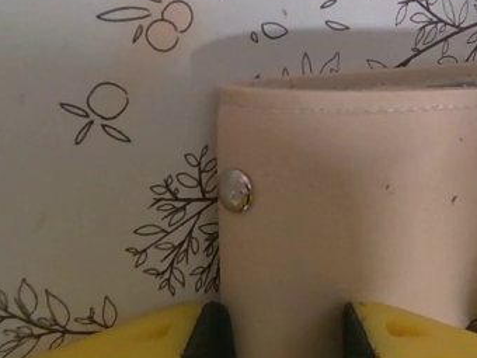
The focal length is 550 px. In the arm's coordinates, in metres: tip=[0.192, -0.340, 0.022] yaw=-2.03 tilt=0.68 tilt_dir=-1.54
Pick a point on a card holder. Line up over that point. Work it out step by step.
Card holder: at (390, 209)
Going straight down, the gripper lands at: (279, 326)
Error right in the picture ≈ 0.017 m
Error up in the picture ≈ 0.020 m
Picture right, in the arm's axes = (cos(yaw), sin(yaw)) = (cos(-2.03), sin(-2.03)) = (-0.443, -0.896)
Picture up, in the arm's axes = (-sin(yaw), cos(yaw)) = (0.896, -0.443)
Move = error right × picture right + error up × picture up = 0.017 × (-0.443, -0.896) + 0.020 × (0.896, -0.443) = (0.010, -0.024) m
Goal = tip + move = (0.192, -0.340) + (0.010, -0.024) = (0.202, -0.364) m
Distance to move = √(0.010² + (-0.024)²) = 0.026 m
Already lined up (within 0.02 m)? 0.026 ≥ 0.02, so no
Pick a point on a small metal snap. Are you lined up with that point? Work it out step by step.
Small metal snap: at (237, 191)
Going straight down, the gripper lands at: (279, 326)
Error right in the picture ≈ -0.008 m
Error up in the picture ≈ 0.026 m
Picture right, in the arm's axes = (cos(yaw), sin(yaw)) = (cos(-2.03), sin(-2.03)) = (-0.443, -0.896)
Picture up, in the arm's axes = (-sin(yaw), cos(yaw)) = (0.896, -0.443)
Move = error right × picture right + error up × picture up = -0.008 × (-0.443, -0.896) + 0.026 × (0.896, -0.443) = (0.027, -0.004) m
Goal = tip + move = (0.192, -0.340) + (0.027, -0.004) = (0.219, -0.344) m
Distance to move = √(0.027² + (-0.004)²) = 0.027 m
Lined up (within 0.02 m)? 0.027 ≥ 0.02, so no
